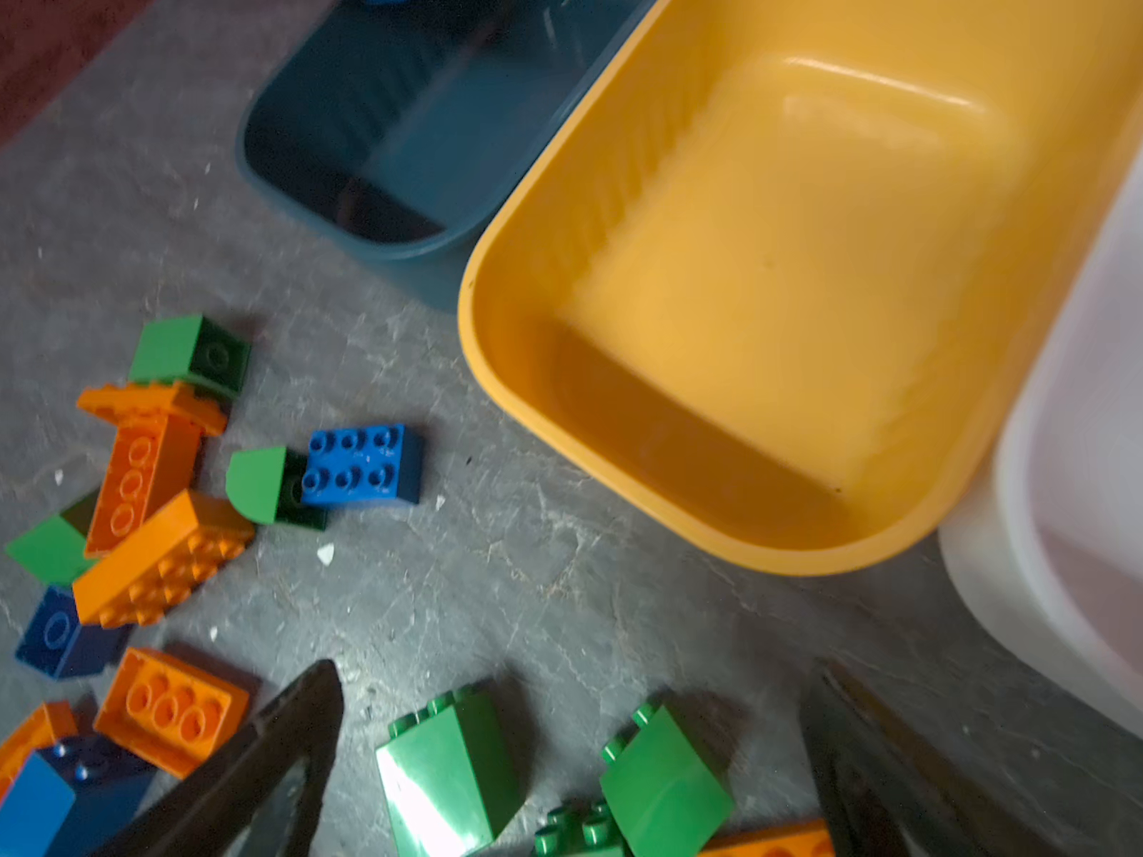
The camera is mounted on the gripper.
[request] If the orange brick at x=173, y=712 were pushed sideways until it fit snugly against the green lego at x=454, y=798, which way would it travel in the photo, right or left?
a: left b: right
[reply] b
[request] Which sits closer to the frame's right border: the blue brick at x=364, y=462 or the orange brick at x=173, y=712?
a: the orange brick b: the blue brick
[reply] b
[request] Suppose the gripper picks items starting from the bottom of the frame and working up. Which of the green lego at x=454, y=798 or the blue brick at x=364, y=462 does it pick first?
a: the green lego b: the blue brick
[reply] a
